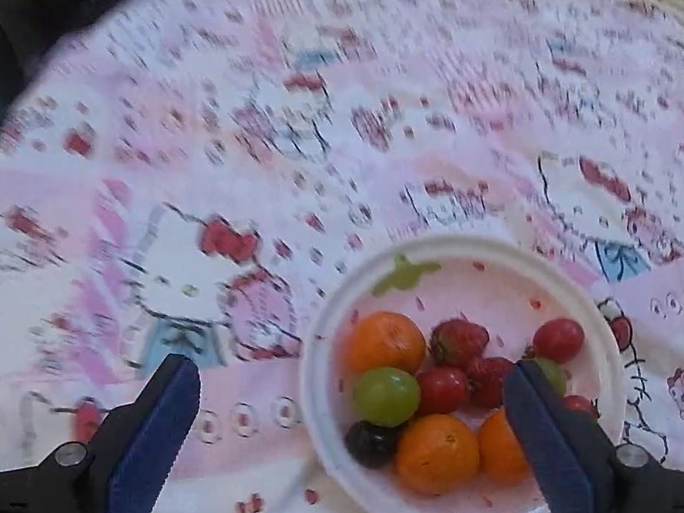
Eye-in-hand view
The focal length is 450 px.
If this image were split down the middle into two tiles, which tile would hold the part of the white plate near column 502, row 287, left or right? right
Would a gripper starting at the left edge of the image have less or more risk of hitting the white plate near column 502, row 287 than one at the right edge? less
